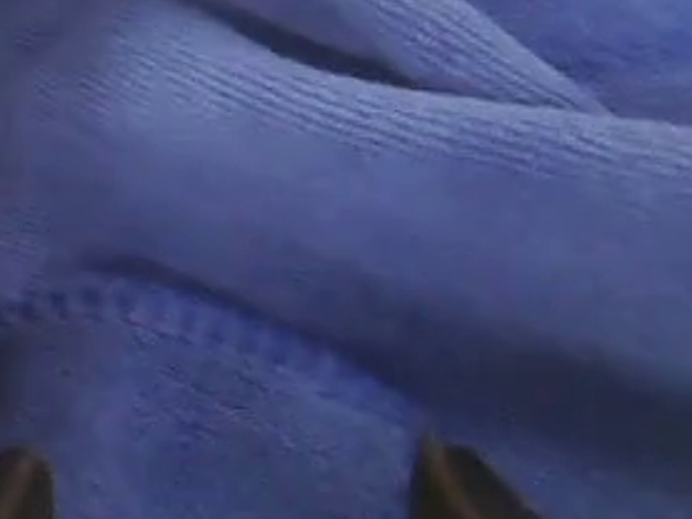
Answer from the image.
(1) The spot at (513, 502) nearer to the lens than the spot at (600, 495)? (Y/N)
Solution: Y
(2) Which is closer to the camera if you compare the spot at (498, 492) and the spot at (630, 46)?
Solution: the spot at (498, 492)
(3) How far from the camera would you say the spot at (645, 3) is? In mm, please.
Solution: 175 millimetres
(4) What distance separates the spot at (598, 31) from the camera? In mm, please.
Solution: 176 millimetres
